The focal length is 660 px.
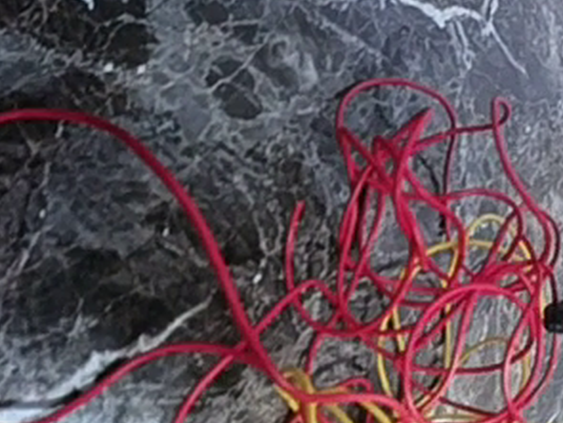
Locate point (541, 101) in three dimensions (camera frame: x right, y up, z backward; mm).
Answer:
(134, 55, -317)

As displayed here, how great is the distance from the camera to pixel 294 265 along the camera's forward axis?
18.3 cm

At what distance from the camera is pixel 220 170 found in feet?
0.534

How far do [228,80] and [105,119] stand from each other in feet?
0.125

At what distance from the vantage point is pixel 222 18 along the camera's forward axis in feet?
0.532

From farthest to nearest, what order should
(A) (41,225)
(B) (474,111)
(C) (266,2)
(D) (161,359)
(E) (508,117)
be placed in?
1. (E) (508,117)
2. (B) (474,111)
3. (C) (266,2)
4. (D) (161,359)
5. (A) (41,225)

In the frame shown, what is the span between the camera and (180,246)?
0.154 meters

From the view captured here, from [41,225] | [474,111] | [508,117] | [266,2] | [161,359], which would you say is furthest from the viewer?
[508,117]

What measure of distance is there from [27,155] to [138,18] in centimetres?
4.2

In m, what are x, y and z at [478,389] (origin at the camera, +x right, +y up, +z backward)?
(0.085, -0.078, -0.270)

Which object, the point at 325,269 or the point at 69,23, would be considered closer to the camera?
the point at 69,23

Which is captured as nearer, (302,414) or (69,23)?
(69,23)

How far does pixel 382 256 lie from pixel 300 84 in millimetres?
65

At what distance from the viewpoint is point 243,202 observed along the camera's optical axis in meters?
0.169

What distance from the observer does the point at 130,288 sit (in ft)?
0.474

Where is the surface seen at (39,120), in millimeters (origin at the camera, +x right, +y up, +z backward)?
(-50, 18, -127)

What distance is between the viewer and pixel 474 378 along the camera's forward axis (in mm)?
266

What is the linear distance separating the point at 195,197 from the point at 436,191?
112 millimetres

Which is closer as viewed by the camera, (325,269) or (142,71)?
(142,71)

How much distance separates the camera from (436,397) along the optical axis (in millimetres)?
233

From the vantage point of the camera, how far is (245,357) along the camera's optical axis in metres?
0.168

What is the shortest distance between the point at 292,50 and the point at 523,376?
0.211 m

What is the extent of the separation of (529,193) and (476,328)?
0.263ft
